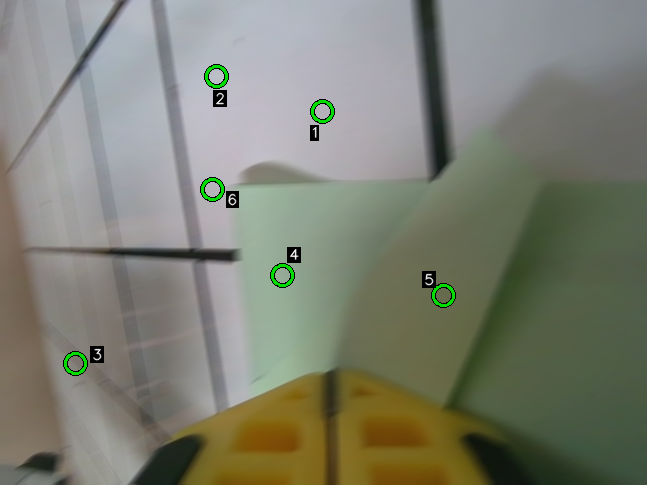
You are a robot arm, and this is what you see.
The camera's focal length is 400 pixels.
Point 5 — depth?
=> 71 mm.
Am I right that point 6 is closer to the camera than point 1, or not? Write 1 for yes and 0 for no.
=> 0
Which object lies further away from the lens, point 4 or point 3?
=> Point 3.
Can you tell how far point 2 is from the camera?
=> 114 mm.
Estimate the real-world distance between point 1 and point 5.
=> 46 mm.
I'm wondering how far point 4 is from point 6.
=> 42 mm.
